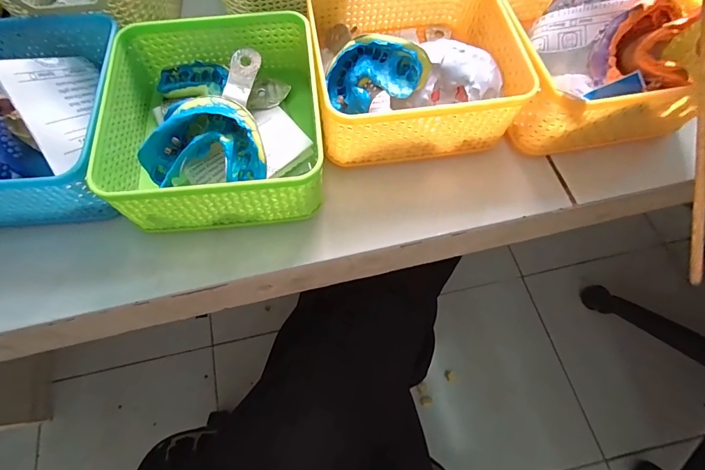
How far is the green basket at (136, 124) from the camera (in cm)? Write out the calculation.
Endpoints: (92, 144), (322, 142)
Real size ≈ 15.6 cm
Size in pixels = √((322 - 92)² + (144 - 142)²) = 230 px
Focal length ≈ 400 px
Distance from the camera = focal length × real size / size in pixels = 400 × 15.6 / 230 = 27.1 cm
